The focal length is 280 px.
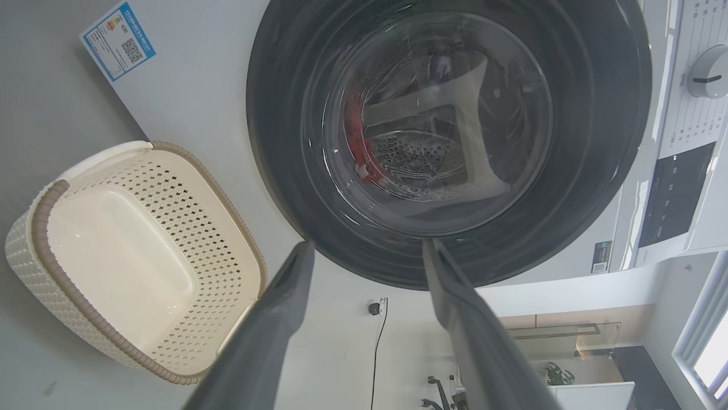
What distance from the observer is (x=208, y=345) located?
1.146ft

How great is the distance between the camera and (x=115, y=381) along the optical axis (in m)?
0.356

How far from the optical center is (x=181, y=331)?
1.235ft

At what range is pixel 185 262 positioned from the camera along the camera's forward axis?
434mm

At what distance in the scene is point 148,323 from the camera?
393 mm

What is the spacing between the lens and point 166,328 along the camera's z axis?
0.384m

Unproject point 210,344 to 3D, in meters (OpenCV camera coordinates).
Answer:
(-0.196, 0.185, 0.350)

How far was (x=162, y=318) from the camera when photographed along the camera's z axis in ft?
1.313

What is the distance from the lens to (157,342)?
1.199 feet

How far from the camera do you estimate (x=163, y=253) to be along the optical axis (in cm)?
42.5
